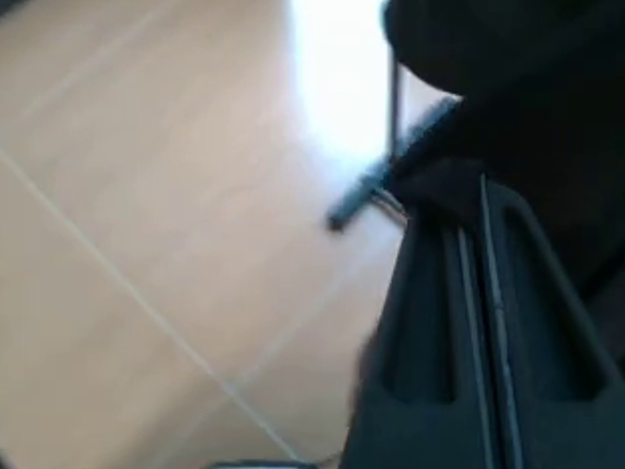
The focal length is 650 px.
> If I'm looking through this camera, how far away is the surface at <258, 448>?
Approx. 122.8 cm
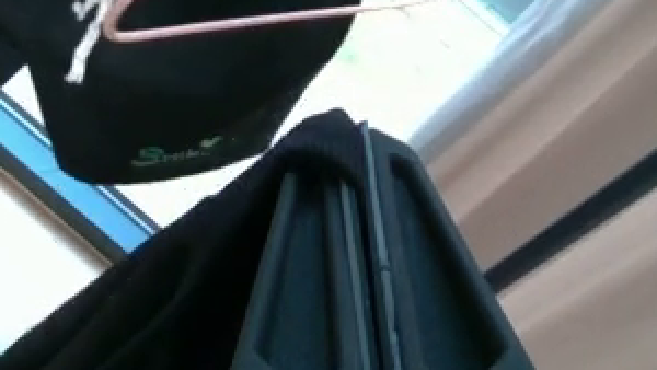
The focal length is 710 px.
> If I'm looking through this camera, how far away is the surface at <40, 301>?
Approx. 125.2 cm
